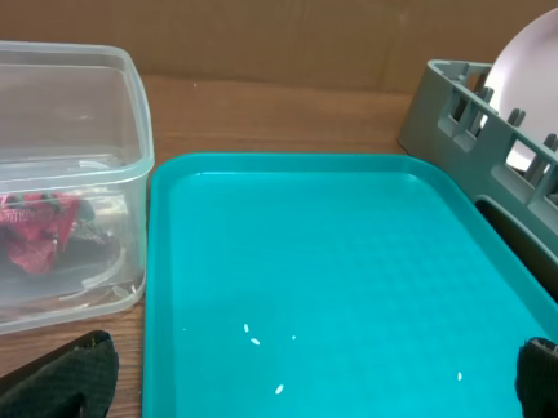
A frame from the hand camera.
<question>Depth check: is the spot at pixel (463,129) in front of the spot at pixel (522,8) from the camera's point of view? Answer yes or no.</question>
<answer>Yes</answer>
<question>Estimate the distance from the camera to the spot at pixel (488,351). Reply in plain English.</question>
<answer>Close to 0.282 m.</answer>
<question>how far away is the spot at pixel (446,262) from the camera in this shot
Reply in plain English.</question>
<answer>The depth is 0.349 m.</answer>
<question>Estimate the distance from the camera to the spot at pixel (57,302). Reply in plain English.</question>
<answer>0.270 m from the camera.</answer>
